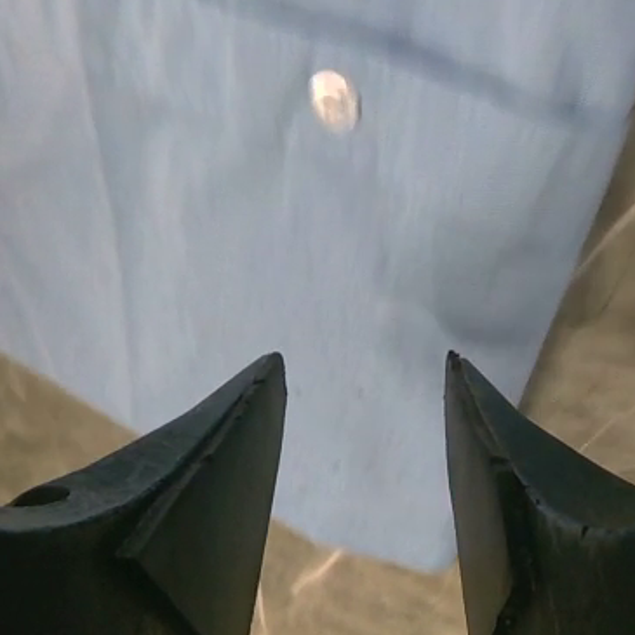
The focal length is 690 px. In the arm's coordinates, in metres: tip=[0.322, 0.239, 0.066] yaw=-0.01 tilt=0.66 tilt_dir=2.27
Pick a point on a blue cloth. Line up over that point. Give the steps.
Blue cloth: pixel (68, 63)
Spot straight below the gripper: (435, 305)
Error right in the picture ≈ -0.120 m
Error up in the picture ≈ 0.059 m
Picture right, in the arm's axes = (cos(yaw), sin(yaw)) = (cos(-0.01), sin(-0.01)) = (1.000, -0.010)
Picture up, in the arm's axes = (-sin(yaw), cos(yaw)) = (0.010, 1.000)
Move = error right × picture right + error up × picture up = -0.120 × (1.000, -0.010) + 0.059 × (0.010, 1.000) = (-0.119, 0.060) m
New position = tip + move = (0.322, 0.239) + (-0.119, 0.060) = (0.203, 0.299) m
Distance to move = √((-0.119)² + 0.060²) = 0.133 m
Lined up before moving (within 0.02 m)? 0.133 ≥ 0.02, so no
